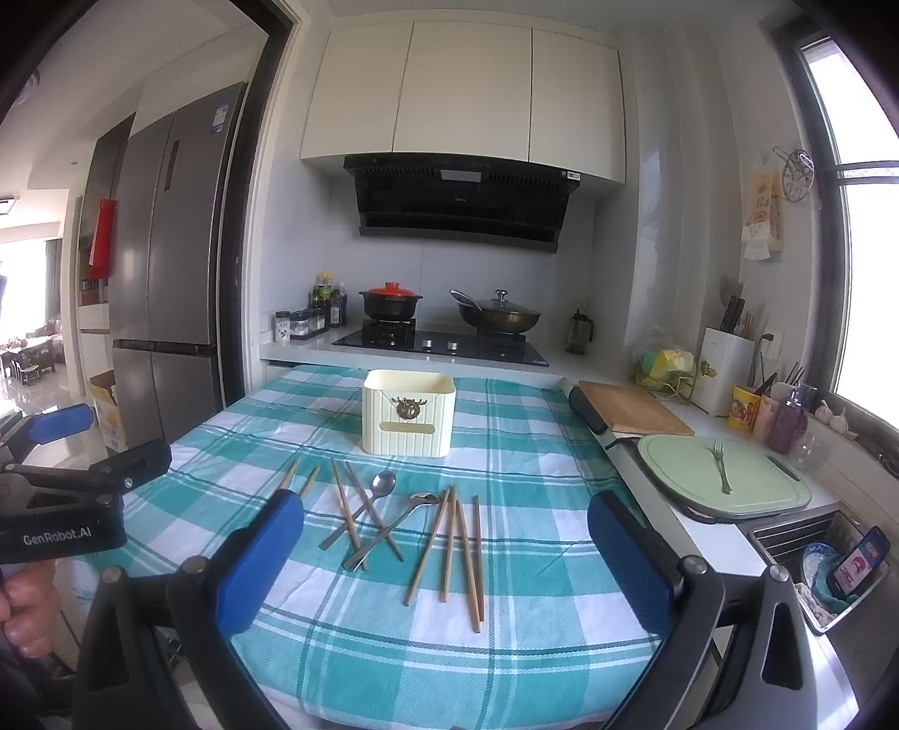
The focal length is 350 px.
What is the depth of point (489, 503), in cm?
49.7
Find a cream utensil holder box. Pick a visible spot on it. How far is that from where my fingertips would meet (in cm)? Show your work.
Where the fingertips would meet: pixel (447, 483), depth: about 12.9 cm
Cream utensil holder box: pixel (407, 409), depth: about 57.8 cm
Forward = object depth - fingertip depth = 57.8 - 12.9 = 44.9 cm
Right of the fingertips: about -6.2 cm
Down from the fingertips: about -0.2 cm
Total distance = sqrt(forward^2 + right^2 + down^2) = sqrt(44.9^2 + (-6.2)^2 + (-0.2)^2) = 45.3 cm
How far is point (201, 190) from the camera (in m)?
0.86
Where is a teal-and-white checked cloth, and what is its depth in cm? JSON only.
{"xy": [560, 649], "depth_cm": 25.0}
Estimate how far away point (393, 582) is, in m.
0.33
